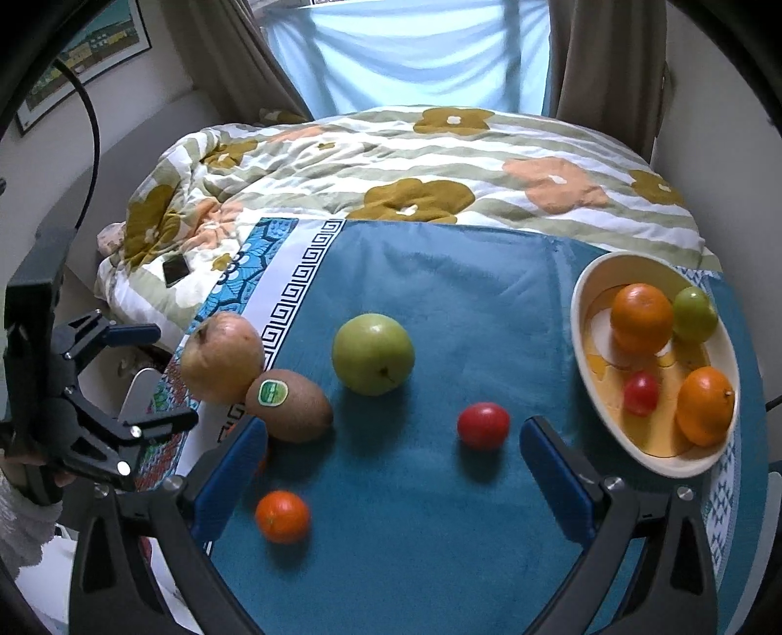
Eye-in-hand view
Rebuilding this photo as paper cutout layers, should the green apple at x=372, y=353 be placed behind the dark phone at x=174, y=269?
no
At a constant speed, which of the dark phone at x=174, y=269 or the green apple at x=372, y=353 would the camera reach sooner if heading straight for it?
the green apple
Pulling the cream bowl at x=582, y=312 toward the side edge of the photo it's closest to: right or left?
right
